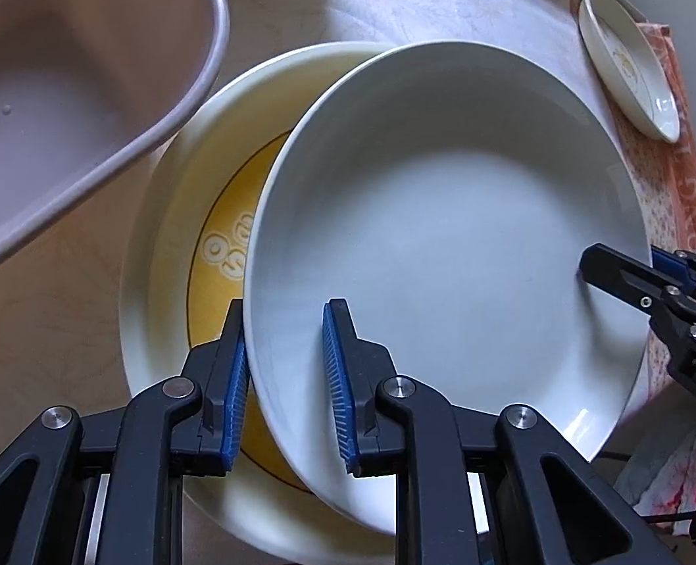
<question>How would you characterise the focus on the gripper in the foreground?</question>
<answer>Reasonably sharp</answer>
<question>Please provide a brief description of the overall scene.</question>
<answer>A black gripper with two fingers is positioned at the near rim of a plain white plate, which overlaps a cream plate with a yellow centre. Part of a second black gripper touches the white plate from the right. A pinkish-grey container is partly visible at the upper left, and a smaller dish rests near patterned fabric at the upper right.</answer>
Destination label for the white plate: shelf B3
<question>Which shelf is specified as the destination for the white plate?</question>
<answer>The white plate is to be placed on shelf B3.</answer>
<question>distance camera the spot at (447, 227)</question>
<answer>0.150 m</answer>
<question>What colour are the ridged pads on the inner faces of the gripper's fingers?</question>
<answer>Blue</answer>
